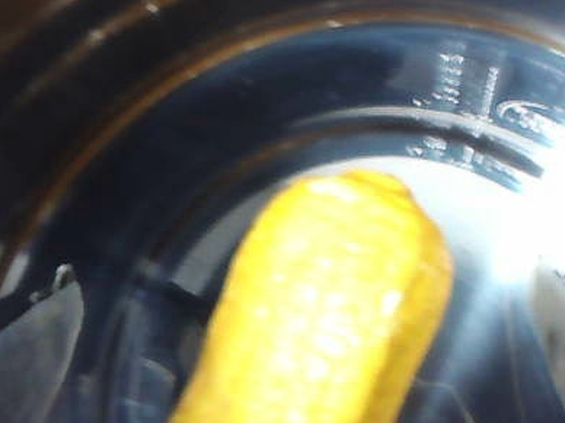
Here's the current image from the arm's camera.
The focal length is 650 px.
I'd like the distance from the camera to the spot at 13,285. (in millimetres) 154 millimetres
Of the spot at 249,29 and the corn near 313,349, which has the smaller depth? the corn near 313,349
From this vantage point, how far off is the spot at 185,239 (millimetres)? 189 millimetres
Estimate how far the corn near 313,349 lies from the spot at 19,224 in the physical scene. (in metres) 0.077 metres
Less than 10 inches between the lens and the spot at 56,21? yep
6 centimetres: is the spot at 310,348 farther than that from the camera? yep
